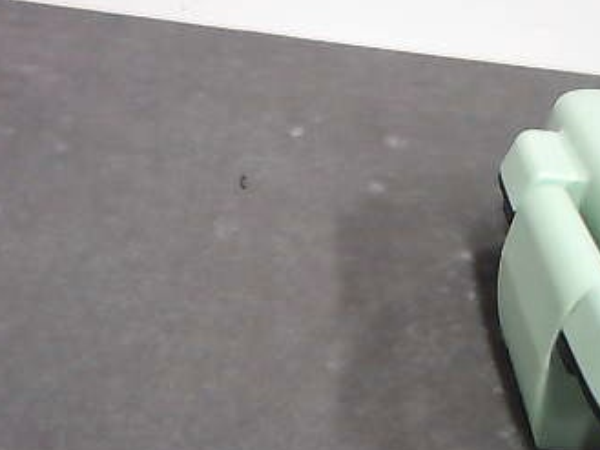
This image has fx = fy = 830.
### Where along the depth axis is the spot at (234, 372), counting from the camera? (Unit: centimeters)
32 cm

### For this image, determine the depth of the spot at (135, 121). (Unit: centimeters)
52 cm

### If I'm looking through this camera, how far away is the spot at (205, 347)? (Unit: centimeters)
33 cm

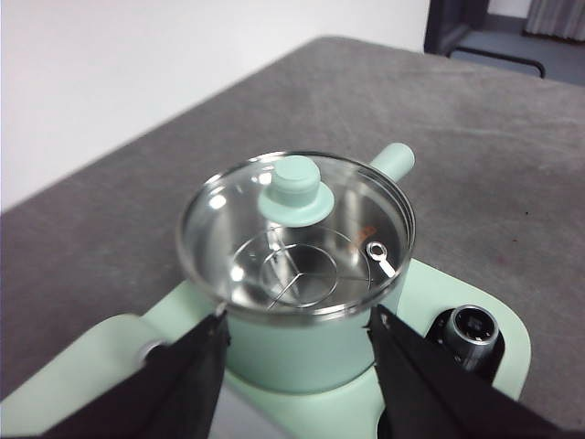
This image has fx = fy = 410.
### Where along the depth axis is the spot at (388, 381), counting from the camera? (Unit: centimeters)
10 cm

### For this image, determine the depth of the spot at (354, 384). (Unit: centimeters)
29 cm

### If I'm looking through this camera, how far away is the spot at (113, 283)? (Unit: centimeters)
43 cm

